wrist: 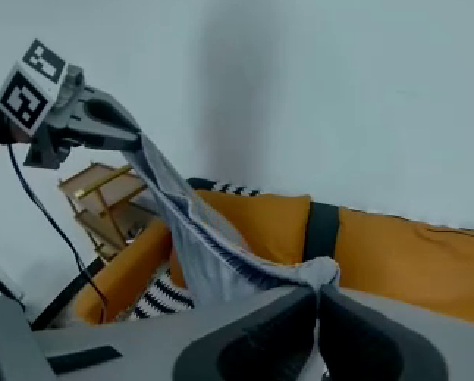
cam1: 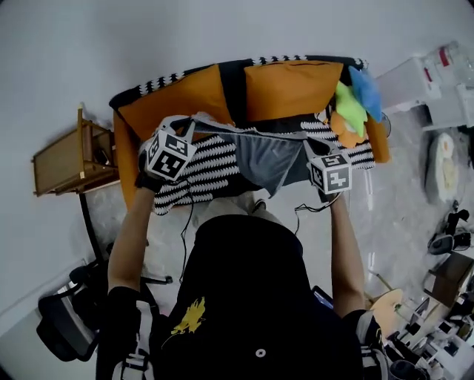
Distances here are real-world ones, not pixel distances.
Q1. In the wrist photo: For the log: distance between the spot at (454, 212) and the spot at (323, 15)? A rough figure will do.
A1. 68 cm.

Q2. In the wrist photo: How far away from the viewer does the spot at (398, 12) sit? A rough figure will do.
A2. 31 cm.

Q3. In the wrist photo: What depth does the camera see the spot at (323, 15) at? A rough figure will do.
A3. 42 cm.

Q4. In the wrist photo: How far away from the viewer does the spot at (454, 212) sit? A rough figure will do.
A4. 45 cm.

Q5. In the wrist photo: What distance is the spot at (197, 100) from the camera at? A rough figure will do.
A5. 81 cm.

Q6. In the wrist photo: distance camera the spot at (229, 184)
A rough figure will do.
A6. 96 cm.

